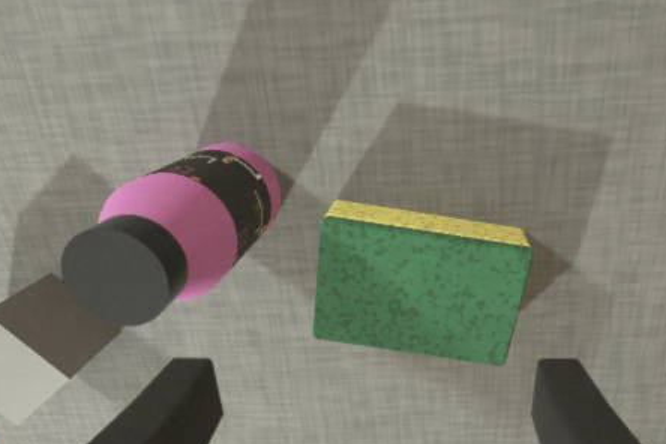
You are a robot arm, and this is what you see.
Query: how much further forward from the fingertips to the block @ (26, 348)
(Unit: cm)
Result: 8.4cm.
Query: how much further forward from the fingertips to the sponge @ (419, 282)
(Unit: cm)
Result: 9.2cm.
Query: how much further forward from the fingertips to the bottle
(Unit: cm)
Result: 4.2cm.
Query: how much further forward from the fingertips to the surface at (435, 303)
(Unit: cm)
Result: 9.1cm.
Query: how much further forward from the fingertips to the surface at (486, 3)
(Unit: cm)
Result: 12.4cm.
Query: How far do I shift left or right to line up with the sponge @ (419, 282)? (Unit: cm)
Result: Right 1.1cm.
